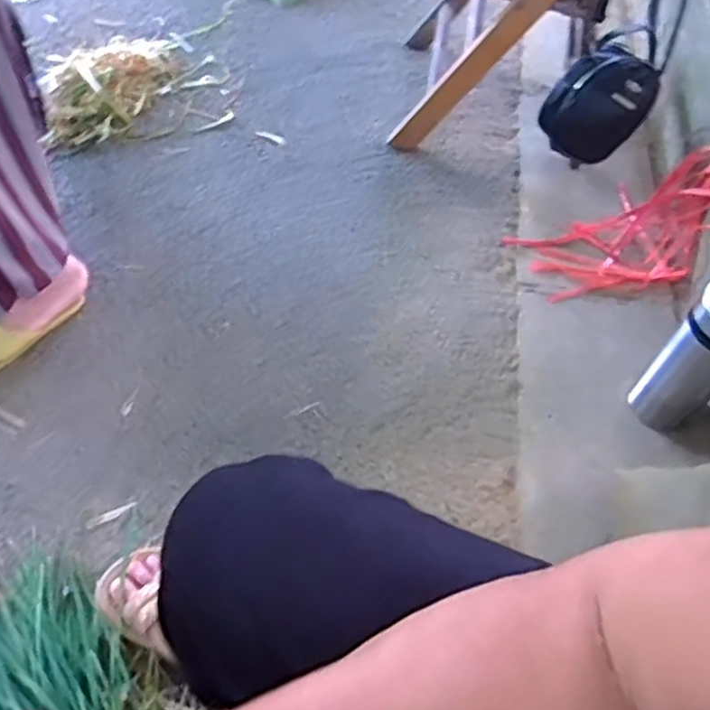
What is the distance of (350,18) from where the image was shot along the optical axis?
1485 millimetres

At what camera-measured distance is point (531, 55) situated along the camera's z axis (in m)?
1.456

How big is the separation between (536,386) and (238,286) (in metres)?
0.463

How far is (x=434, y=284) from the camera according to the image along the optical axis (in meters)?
1.079

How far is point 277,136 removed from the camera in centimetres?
125.0

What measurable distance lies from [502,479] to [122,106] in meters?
0.942

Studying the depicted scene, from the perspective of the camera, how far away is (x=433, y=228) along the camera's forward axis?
1145mm

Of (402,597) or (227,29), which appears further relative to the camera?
(227,29)

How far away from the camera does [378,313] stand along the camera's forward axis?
3.400 ft

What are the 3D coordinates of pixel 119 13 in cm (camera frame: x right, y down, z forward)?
(-51.1, -74.2, 144.1)

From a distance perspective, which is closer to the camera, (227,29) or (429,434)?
(429,434)

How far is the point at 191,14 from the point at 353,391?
0.993 m

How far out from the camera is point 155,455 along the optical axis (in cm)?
90.3

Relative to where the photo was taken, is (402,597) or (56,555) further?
(56,555)

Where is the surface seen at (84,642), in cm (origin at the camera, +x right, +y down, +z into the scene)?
(-28.9, 30.5, 75.7)

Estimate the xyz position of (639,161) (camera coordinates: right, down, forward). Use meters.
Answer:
(0.524, -0.357, 1.265)

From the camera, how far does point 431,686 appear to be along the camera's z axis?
31.1 centimetres

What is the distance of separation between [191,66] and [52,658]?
1085mm

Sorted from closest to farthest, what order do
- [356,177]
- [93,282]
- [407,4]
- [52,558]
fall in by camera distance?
[52,558] < [93,282] < [356,177] < [407,4]

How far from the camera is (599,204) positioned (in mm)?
1234

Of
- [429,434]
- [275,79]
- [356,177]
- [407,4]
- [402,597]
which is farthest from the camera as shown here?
[407,4]

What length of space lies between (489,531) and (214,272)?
55.1 cm

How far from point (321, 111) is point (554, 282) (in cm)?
55.7
